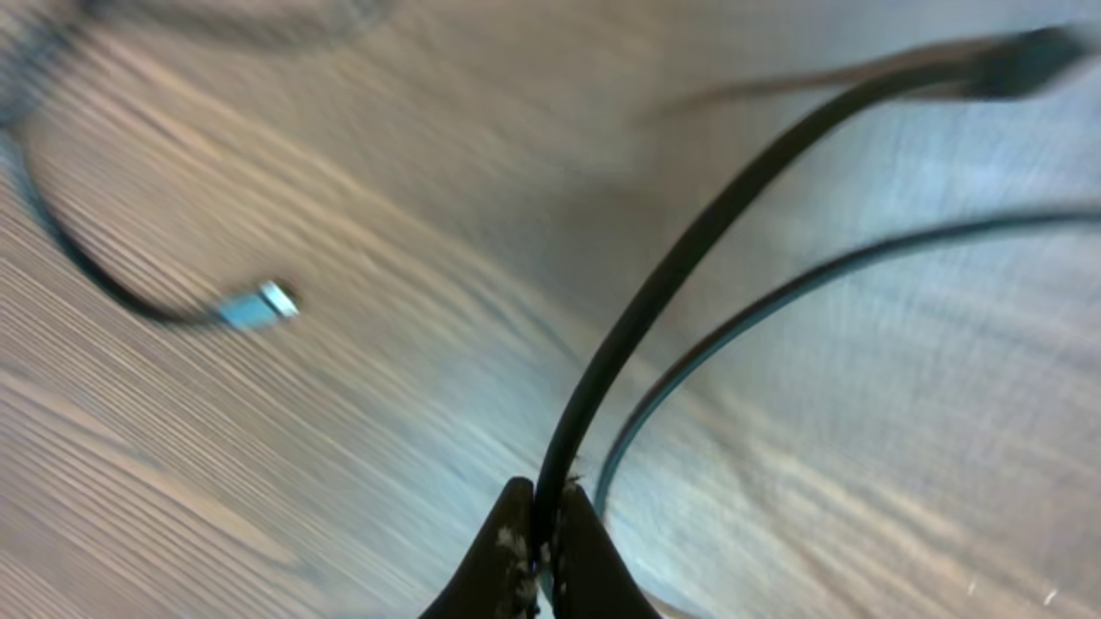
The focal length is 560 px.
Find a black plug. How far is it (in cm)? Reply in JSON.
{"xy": [1034, 57], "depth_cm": 13.0}
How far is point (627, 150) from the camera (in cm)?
15.8
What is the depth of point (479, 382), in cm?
19.1
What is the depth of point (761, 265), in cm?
15.8
